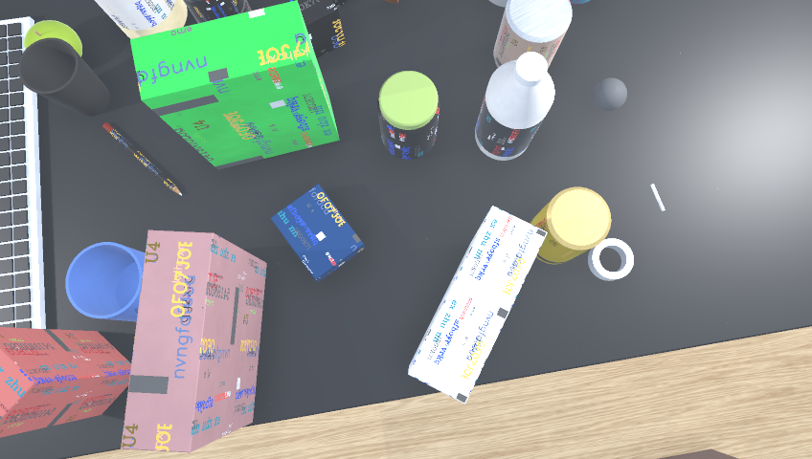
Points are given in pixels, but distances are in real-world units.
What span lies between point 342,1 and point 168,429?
551 mm

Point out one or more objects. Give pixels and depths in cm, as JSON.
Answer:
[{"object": "bottle", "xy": [514, 106], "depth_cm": 62.5}, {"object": "pen", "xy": [141, 158], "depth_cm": 76.5}]

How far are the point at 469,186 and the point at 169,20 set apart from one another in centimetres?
42.7

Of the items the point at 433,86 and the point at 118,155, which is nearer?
the point at 433,86

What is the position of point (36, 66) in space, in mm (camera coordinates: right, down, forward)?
(-426, -189, 717)

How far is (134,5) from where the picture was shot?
0.713 meters

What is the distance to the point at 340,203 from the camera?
2.496ft

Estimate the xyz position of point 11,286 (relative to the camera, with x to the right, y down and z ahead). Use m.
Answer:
(-0.463, 0.067, 0.728)

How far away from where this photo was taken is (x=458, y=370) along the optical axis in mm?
527

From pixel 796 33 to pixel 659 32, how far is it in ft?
0.574

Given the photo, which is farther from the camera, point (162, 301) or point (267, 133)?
point (267, 133)

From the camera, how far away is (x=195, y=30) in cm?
56.0

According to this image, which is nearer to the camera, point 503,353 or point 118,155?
point 503,353

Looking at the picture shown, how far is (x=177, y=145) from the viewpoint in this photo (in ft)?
2.546

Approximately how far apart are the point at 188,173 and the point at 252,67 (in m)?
0.264

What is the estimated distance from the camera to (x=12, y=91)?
77.4 centimetres

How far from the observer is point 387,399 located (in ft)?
2.355

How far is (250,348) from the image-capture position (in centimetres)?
68.9
